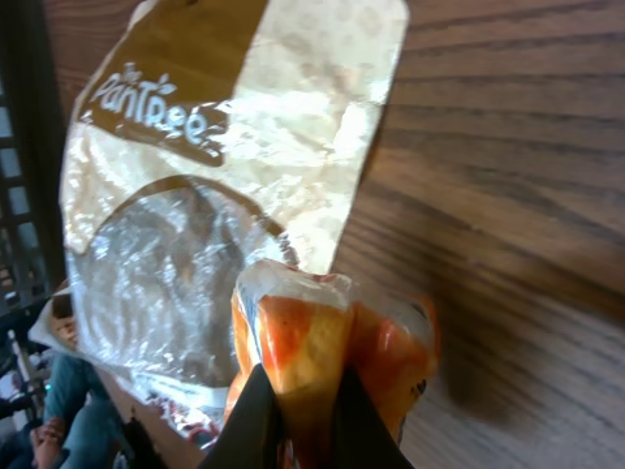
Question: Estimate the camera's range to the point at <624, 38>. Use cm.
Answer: 7.7cm

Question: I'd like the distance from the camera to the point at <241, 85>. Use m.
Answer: 0.129m

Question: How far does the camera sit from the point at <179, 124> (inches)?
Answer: 5.5in

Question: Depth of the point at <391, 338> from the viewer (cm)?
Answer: 9.1cm

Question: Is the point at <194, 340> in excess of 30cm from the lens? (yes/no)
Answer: no

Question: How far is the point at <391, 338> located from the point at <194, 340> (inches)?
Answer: 4.2in

